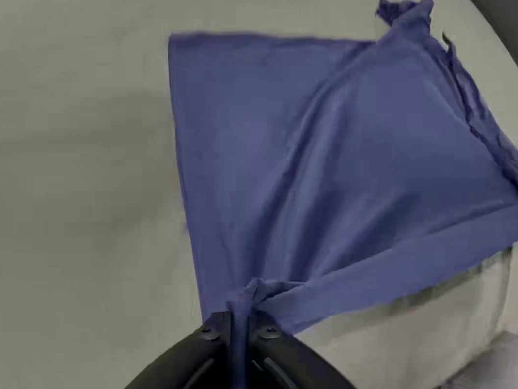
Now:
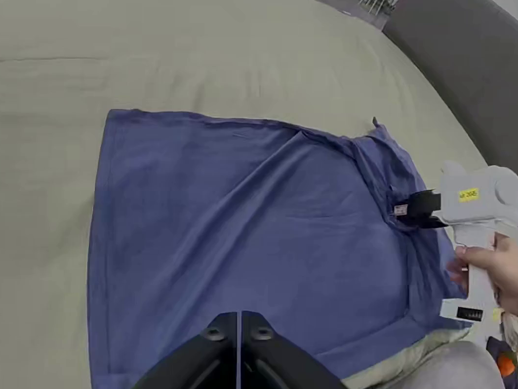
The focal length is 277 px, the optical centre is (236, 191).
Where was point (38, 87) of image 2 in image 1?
[53, 84]
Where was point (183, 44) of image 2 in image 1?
out of view
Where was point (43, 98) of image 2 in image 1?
[63, 99]
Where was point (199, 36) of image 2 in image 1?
out of view
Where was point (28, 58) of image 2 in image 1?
[30, 46]
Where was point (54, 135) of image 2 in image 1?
[93, 151]
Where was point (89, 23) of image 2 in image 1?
out of view
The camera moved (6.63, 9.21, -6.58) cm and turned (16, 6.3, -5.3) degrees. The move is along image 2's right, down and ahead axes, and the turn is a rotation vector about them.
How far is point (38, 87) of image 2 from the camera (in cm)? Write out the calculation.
Match in image 1: (53, 84)
Lens distortion: too large to triangulate
Estimated depth: about 35.8 cm
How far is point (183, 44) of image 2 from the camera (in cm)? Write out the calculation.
Match in image 1: out of view, so can't triangulate
Estimated depth: about 52.8 cm
